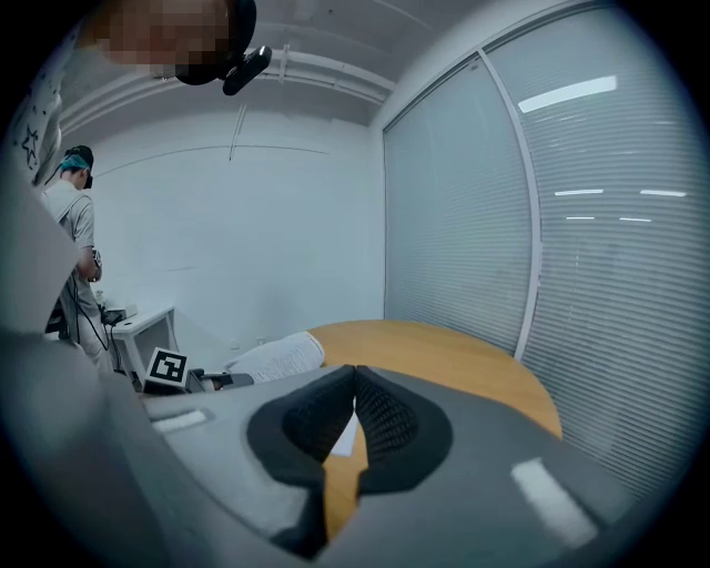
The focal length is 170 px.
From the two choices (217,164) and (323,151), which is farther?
(323,151)

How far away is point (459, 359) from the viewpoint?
0.55m

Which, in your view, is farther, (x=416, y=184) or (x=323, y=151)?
(x=323, y=151)

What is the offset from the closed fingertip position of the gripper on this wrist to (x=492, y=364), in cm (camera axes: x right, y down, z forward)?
(51.8, 24.2, 38.0)

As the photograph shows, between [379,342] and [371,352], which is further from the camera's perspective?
[379,342]

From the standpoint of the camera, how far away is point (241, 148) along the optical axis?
1.10 metres

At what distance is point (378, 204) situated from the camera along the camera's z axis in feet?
4.87

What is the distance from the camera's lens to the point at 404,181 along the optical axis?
3.833 feet

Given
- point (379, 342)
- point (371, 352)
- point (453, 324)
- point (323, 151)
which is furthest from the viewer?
point (323, 151)

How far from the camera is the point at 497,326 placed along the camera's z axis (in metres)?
0.64

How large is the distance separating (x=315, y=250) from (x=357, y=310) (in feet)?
2.42

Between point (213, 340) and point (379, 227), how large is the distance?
6.082ft

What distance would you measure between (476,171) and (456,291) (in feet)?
2.17

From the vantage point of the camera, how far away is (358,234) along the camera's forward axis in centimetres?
163.9

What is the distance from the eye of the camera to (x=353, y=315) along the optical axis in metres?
1.71

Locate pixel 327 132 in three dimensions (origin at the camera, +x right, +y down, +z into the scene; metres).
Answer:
(-0.287, -1.615, 1.391)

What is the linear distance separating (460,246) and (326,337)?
0.84m

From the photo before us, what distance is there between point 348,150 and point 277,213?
1026mm

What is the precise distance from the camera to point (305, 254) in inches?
57.75

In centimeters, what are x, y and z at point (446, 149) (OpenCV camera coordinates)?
(56.3, -83.9, 78.5)

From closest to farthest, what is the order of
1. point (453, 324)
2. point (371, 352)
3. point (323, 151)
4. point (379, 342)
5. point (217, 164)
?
point (371, 352) → point (379, 342) → point (453, 324) → point (217, 164) → point (323, 151)

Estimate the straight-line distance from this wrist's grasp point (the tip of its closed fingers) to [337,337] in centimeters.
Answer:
68.5

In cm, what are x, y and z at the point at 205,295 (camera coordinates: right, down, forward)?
(-128.8, 8.9, 116.1)

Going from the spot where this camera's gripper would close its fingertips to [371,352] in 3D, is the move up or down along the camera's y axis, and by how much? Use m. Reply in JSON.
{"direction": "down", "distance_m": 0.212}

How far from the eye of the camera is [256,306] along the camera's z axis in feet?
4.42

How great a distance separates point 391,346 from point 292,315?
108.5 cm

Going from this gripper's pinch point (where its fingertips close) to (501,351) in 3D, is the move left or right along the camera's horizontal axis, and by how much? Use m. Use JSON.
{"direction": "right", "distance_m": 0.647}
